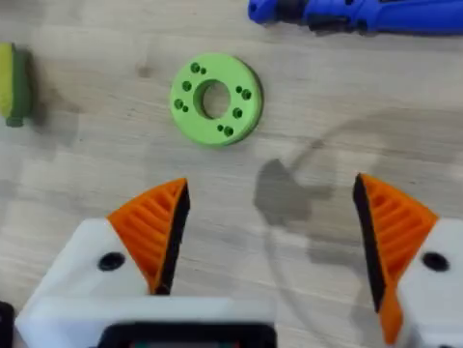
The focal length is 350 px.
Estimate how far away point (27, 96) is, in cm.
39.1
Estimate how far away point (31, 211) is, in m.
0.415
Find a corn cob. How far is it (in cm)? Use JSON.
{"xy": [11, 81], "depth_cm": 37.6}
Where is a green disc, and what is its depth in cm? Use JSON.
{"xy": [217, 100], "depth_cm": 35.2}
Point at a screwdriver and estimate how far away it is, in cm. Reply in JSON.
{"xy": [384, 14], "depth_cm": 28.0}
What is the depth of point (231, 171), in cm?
35.6
